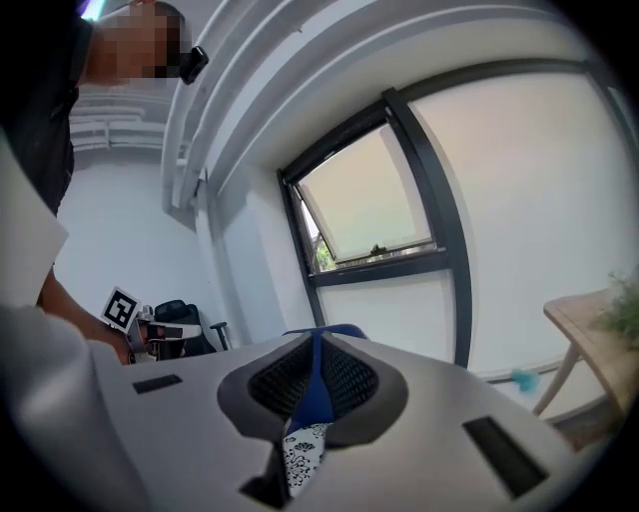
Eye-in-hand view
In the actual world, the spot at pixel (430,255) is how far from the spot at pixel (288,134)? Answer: 98.4 cm
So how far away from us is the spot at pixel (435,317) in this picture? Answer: 63.3 cm
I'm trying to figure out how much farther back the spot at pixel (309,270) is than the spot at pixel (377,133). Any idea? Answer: 36.5 cm
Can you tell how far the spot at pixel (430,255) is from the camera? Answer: 58.7 cm
